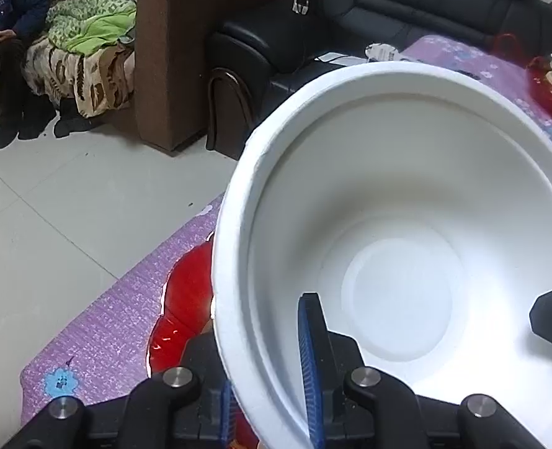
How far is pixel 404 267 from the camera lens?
0.14 m

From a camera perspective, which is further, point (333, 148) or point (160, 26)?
point (160, 26)

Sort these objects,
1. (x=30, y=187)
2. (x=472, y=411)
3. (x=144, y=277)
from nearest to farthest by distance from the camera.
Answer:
(x=472, y=411) → (x=144, y=277) → (x=30, y=187)

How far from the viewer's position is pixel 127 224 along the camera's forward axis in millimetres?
1217

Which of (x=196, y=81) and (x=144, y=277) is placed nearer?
(x=144, y=277)

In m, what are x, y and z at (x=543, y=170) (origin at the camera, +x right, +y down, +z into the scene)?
(0.102, -0.019, 0.120)

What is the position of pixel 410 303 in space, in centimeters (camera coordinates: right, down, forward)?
(5.1, 3.0, 13.6)

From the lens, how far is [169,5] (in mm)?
1010

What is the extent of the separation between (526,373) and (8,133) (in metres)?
2.01

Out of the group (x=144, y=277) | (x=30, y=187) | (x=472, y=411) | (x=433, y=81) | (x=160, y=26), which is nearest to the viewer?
(x=472, y=411)

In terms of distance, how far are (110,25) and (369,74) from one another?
1.62 metres

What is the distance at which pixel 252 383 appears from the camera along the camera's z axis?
0.252 ft

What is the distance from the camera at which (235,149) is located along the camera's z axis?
4.702 ft

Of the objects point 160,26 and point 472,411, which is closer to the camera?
point 472,411

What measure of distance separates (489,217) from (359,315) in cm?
6.5

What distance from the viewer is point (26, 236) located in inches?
44.87

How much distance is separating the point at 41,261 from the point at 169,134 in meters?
0.65

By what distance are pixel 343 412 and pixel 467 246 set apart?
3.89 inches

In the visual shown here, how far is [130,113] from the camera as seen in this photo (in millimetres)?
1470

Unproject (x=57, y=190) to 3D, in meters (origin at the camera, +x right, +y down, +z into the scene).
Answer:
(-0.840, -0.120, 1.296)

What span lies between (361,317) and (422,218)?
4.5 cm

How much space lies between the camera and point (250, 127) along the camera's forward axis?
133.2cm

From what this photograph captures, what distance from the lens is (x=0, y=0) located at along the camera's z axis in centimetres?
123.5
